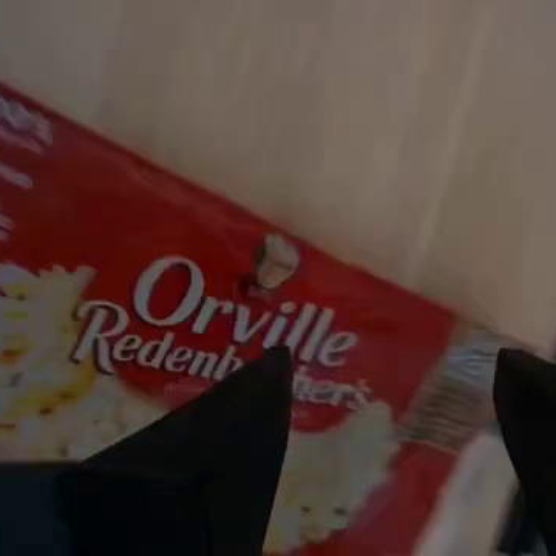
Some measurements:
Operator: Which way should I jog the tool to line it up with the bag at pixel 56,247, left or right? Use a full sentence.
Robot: For alignment with the bag at pixel 56,247, the direction of travel is left.
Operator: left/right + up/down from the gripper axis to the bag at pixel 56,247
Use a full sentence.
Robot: Aligning the claw with the bag at pixel 56,247 in the tool frame takes 0.075 m to the left and 0.025 m up.
